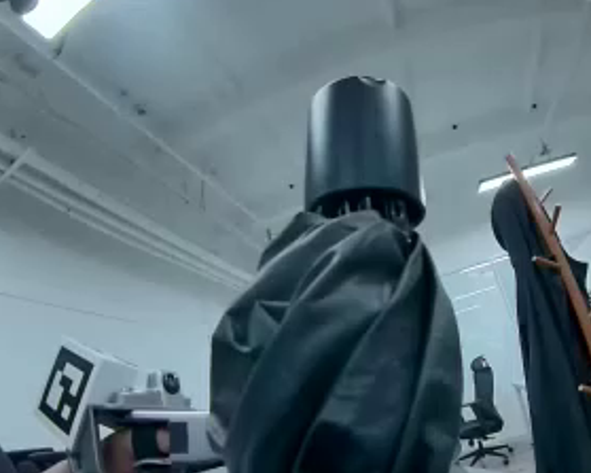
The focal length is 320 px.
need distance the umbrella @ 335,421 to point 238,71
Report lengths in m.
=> Roughly 3.22 m.
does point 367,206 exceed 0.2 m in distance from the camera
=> No.
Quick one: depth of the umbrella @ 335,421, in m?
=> Roughly 0.07 m.
